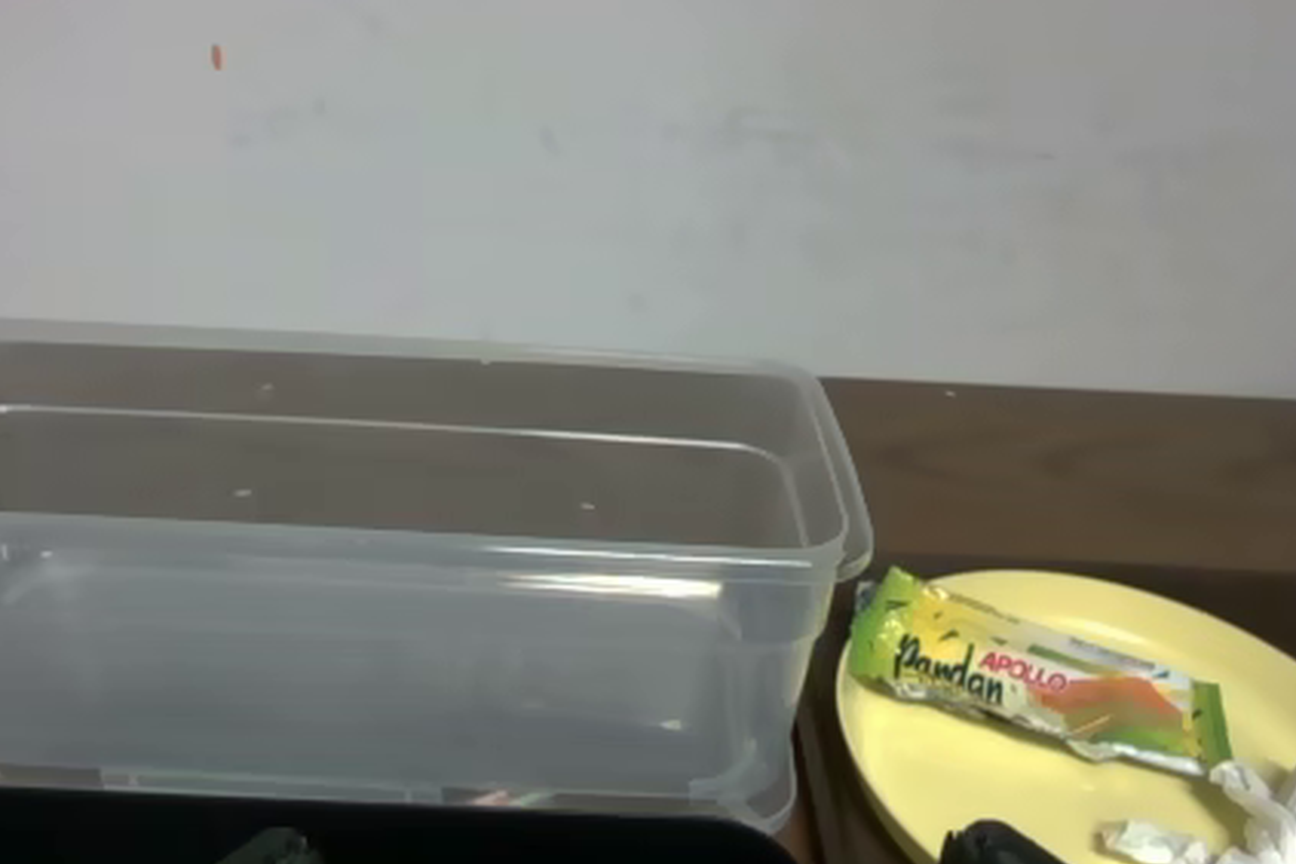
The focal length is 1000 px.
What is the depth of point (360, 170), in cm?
54.9
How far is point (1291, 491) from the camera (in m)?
0.522
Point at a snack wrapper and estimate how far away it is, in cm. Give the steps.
Position in the image: (957, 657)
Edge pixels: (855, 618), (1229, 754)
Apparent size = √((1229 − 855)² + (754 − 618)²) = 398 px
Actual size ≈ 13.4 cm
Distance from the camera = focal length × actual size ÷ apparent size = 1000 × 13.4 ÷ 398 = 33.7 cm
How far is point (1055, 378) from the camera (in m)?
0.620
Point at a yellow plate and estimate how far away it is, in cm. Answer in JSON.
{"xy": [957, 770], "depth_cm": 33.3}
